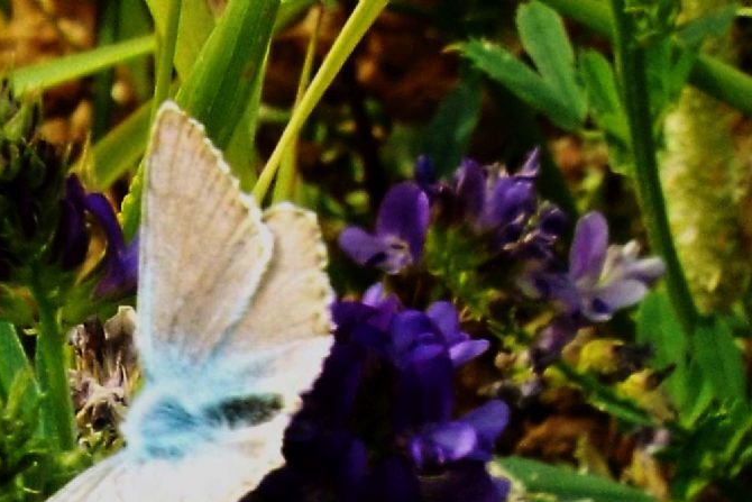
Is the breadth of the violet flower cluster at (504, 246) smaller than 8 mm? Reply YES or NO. NO
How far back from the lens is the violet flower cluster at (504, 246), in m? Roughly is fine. 0.15 m
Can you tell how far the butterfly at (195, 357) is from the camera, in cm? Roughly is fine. 12 cm
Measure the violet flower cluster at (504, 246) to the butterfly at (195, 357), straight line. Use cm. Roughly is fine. 4 cm
